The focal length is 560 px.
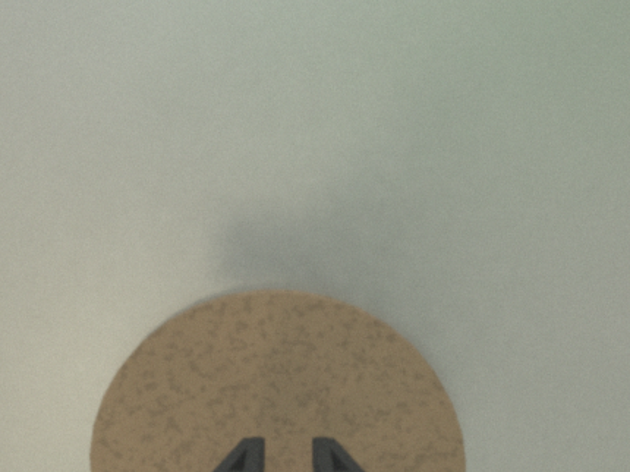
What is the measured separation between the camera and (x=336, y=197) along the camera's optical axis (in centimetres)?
14.4

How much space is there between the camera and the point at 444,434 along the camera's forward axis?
152mm

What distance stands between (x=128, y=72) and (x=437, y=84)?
0.077 metres

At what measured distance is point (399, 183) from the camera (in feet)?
0.472

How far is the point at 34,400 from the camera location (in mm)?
153

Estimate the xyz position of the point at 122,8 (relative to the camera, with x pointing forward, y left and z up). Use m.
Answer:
(0.135, 0.047, 0.056)

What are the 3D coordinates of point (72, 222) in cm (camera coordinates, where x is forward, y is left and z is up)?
(14.4, 6.4, 0.4)

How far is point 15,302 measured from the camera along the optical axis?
0.148 meters

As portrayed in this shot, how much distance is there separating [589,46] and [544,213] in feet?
0.136

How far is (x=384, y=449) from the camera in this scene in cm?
15.3

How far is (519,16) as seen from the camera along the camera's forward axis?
0.450ft

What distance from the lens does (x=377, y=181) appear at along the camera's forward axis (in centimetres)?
14.4

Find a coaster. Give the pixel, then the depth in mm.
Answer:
(289,399), 150 mm
